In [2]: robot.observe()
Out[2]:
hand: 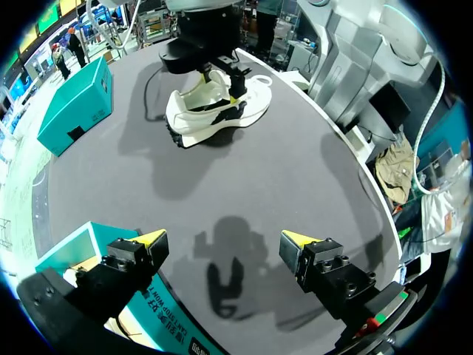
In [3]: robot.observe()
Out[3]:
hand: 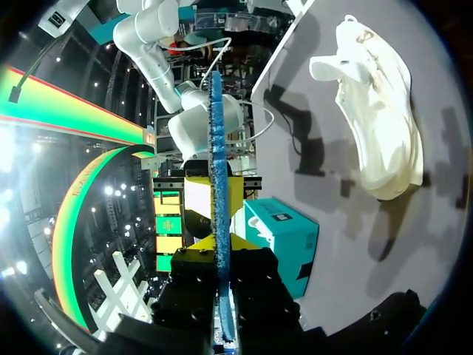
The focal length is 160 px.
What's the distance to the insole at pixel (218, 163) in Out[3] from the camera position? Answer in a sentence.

The depth of the insole at pixel (218, 163) in Out[3] is 0.073 meters.

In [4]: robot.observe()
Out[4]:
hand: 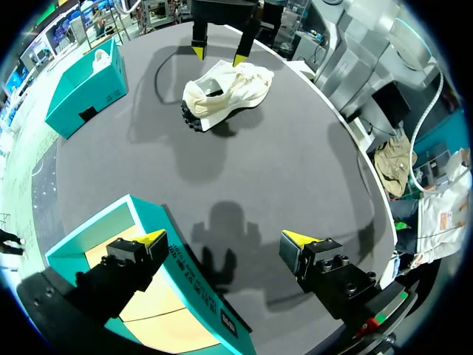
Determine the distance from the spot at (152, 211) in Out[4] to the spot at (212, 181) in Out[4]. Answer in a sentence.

A straight line from the spot at (152, 211) in Out[4] to the spot at (212, 181) in Out[4] would be 0.142 meters long.

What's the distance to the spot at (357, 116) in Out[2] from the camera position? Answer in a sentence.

The estimated depth of the spot at (357, 116) in Out[2] from the camera is 0.659 meters.

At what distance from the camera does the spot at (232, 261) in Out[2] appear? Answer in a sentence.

The z-distance from the camera to the spot at (232, 261) in Out[2] is 0.262 meters.

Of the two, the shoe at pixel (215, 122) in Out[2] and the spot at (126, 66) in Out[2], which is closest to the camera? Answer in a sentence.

Looking at the shoe at pixel (215, 122) in Out[2] and the spot at (126, 66) in Out[2], what sits nearer the lens is the shoe at pixel (215, 122) in Out[2].

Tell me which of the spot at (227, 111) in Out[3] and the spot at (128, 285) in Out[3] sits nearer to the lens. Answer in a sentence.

Between the spot at (227, 111) in Out[3] and the spot at (128, 285) in Out[3], the lens is nearest to the spot at (227, 111) in Out[3].

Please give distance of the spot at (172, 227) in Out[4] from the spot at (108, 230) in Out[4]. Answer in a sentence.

In the real scene, the spot at (172, 227) in Out[4] and the spot at (108, 230) in Out[4] are separated by 0.132 meters, point to point.

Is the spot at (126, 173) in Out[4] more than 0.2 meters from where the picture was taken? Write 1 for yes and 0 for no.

1

